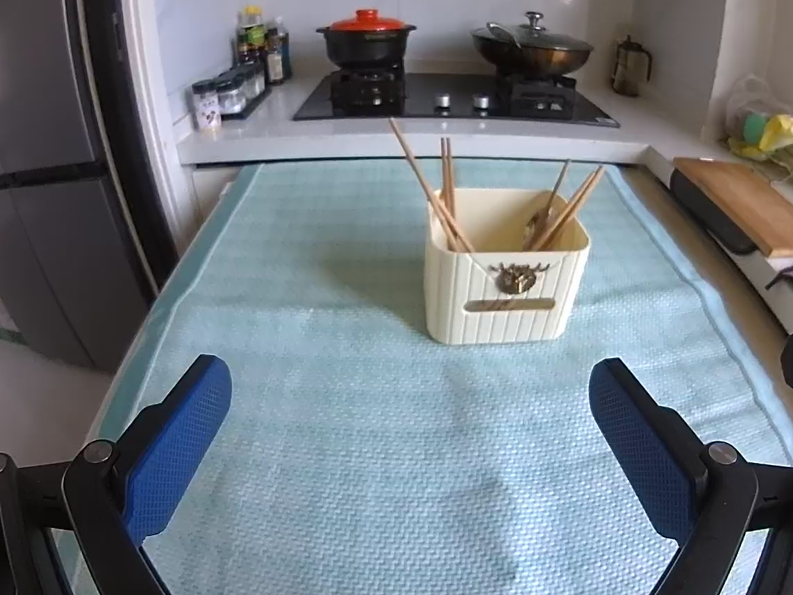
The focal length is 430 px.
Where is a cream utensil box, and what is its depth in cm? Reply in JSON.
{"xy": [498, 293], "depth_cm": 41.8}
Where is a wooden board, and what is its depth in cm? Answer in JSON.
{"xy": [741, 193], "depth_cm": 60.4}
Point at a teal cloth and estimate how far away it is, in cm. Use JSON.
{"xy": [382, 475], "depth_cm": 33.2}
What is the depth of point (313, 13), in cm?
119.2
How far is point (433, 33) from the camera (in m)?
1.241
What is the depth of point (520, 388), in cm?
40.4
